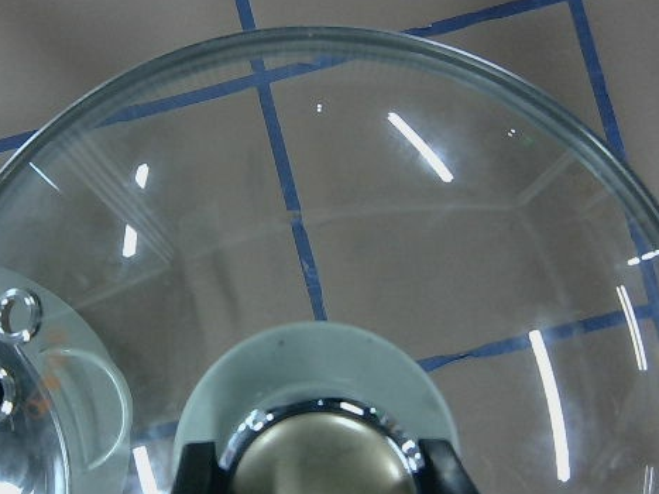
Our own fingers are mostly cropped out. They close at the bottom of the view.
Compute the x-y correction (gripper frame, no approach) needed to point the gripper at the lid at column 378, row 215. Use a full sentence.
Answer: The in-plane displacement from the gripper axis to the lid at column 378, row 215 amounts to 6.8 cm right and 4.2 cm up.
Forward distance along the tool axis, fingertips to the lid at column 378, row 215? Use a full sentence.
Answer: The approach depth from the fingertips to the lid at column 378, row 215 is about 31.9 cm.
